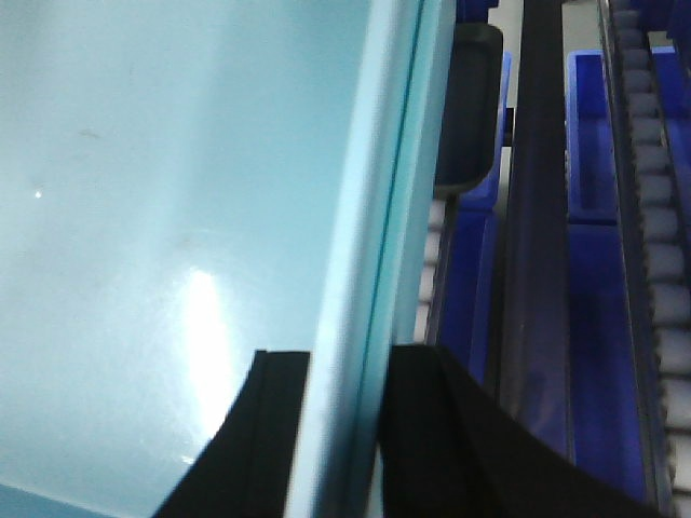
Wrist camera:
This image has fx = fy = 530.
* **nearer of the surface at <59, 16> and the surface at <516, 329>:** the surface at <59, 16>
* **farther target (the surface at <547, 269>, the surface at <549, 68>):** the surface at <549, 68>
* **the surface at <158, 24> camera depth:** 22.6 cm
